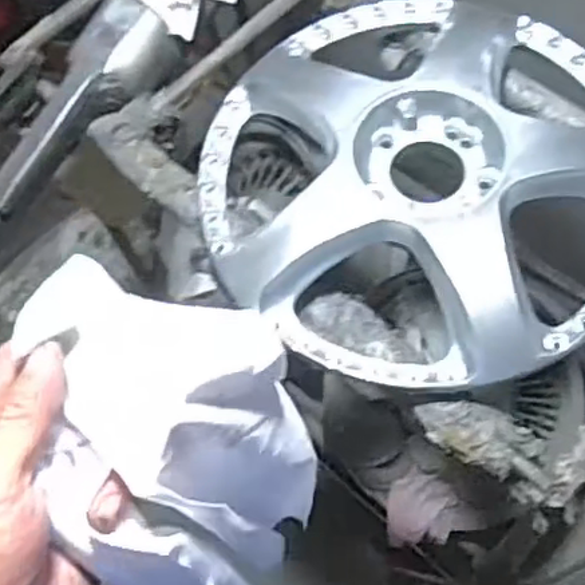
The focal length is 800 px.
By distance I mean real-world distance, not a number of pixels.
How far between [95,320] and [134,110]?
504 millimetres

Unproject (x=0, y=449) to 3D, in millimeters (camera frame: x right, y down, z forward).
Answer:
(-118, 65, 342)

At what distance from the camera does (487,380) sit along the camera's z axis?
647 mm

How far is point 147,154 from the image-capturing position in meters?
0.841

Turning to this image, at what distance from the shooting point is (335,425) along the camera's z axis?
1157mm

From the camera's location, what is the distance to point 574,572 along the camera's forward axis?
1.194 m

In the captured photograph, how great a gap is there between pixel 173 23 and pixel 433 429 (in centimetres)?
48.7

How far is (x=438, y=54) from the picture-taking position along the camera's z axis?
2.559ft

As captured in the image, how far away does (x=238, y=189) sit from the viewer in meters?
1.260

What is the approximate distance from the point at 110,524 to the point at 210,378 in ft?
0.251

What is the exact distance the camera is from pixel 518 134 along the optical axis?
70.1cm

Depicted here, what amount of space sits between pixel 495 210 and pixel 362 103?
0.550 feet

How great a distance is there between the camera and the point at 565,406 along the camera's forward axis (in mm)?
1030

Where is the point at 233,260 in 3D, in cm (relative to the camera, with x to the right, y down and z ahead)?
(-5.0, -2.8, 73.5)

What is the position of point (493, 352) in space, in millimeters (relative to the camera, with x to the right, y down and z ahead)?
(169, 51, 649)

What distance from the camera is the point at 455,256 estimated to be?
0.669 m

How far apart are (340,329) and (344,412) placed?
470mm

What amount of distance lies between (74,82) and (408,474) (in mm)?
676
